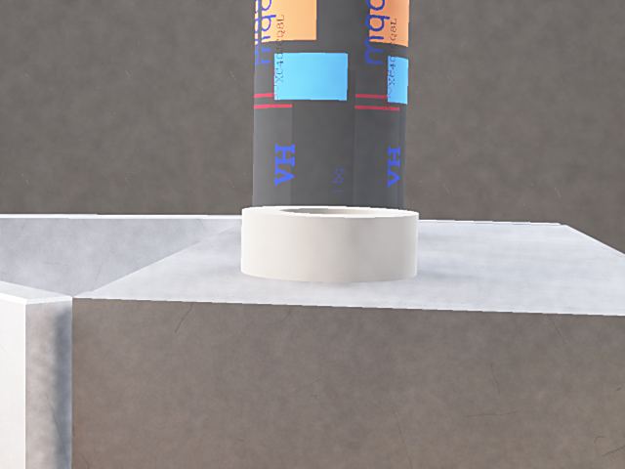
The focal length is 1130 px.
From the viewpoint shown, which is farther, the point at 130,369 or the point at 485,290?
the point at 485,290

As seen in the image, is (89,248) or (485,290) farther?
(89,248)

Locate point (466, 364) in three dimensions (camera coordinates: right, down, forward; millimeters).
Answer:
(37, 32, 274)

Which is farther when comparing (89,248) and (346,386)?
(89,248)

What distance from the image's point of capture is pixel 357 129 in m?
0.47

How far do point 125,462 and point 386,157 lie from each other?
229mm

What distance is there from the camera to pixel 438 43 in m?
3.43

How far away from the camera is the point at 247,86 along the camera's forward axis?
11.488 ft

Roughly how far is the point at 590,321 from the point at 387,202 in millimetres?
216

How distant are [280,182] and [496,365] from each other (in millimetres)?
218

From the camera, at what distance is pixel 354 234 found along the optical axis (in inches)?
12.84

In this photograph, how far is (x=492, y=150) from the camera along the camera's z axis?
3.43 m

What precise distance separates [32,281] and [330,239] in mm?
299

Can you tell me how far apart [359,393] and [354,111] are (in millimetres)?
212

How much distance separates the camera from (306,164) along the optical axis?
470mm

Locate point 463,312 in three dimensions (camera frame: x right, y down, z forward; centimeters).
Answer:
(3.7, 1.9, 27.3)

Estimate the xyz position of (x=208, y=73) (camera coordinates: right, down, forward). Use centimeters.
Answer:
(-32.5, -50.1, 351.2)

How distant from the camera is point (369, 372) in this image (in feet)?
0.91

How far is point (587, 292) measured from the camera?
0.32m

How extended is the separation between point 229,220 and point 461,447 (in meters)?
0.34

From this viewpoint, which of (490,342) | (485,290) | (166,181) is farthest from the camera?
(166,181)

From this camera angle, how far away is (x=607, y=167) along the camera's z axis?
11.151 feet

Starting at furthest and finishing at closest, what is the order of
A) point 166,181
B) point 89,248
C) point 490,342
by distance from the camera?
point 166,181 → point 89,248 → point 490,342
